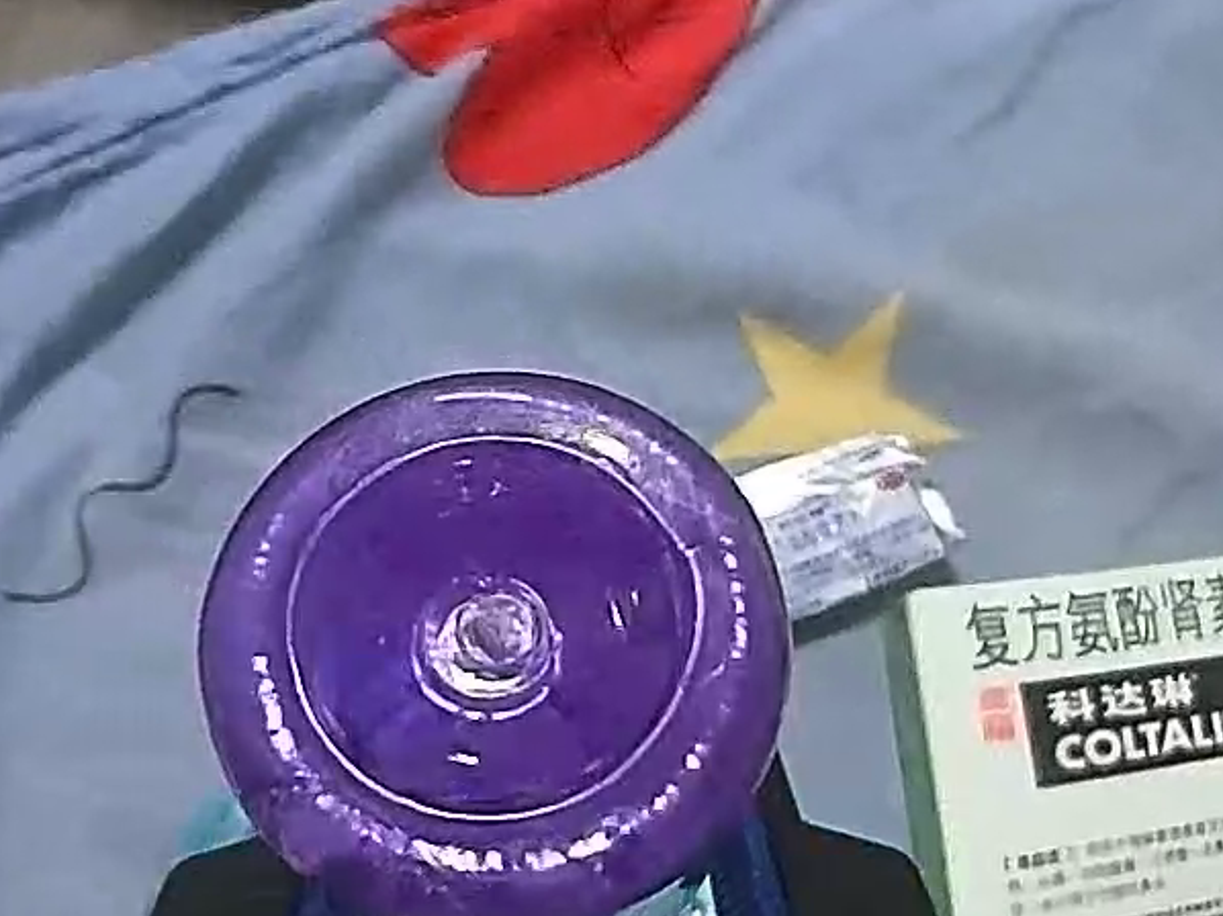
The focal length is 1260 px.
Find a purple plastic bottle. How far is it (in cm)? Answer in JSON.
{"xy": [497, 624], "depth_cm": 8.3}
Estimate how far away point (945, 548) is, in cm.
24.5
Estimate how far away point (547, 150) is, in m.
0.274
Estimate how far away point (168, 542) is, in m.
0.235
